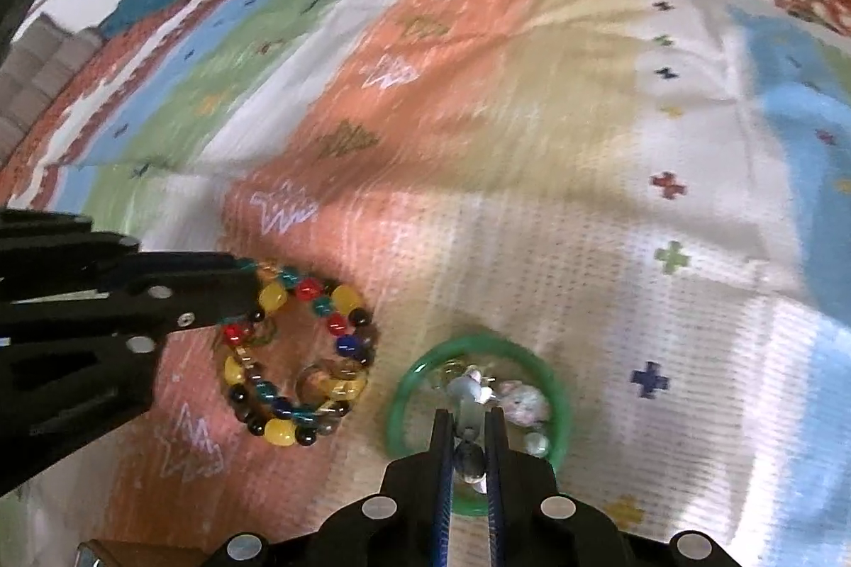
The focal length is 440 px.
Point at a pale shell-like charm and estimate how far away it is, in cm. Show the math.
Pixel: (525, 406)
Opposite edges: (497, 403), (548, 403)
Apparent size = 548 - 497 = 51 px
True size ~ 2.0 cm
Distance = focal length * true size / apparent size = 440 * 2.0 / 51 = 17.3 cm
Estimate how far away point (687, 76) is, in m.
0.251
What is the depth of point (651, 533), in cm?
14.2
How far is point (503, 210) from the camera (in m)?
0.194
